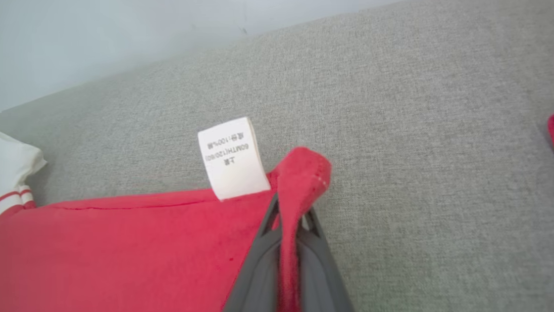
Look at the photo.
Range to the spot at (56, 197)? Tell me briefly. Looking through the camera, the spot at (56, 197) is about 0.21 m away.
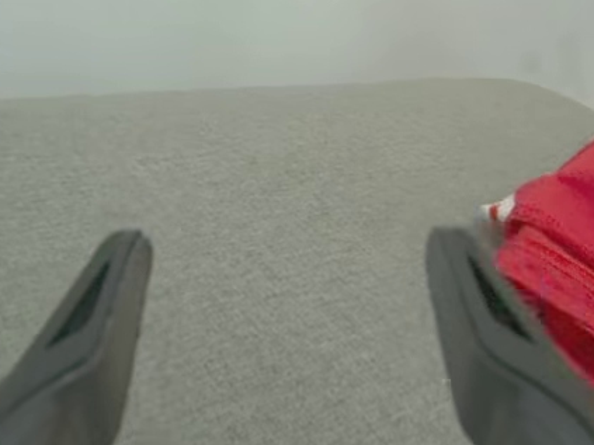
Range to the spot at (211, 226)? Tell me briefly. Looking through the camera, the spot at (211, 226) is about 0.26 m away.
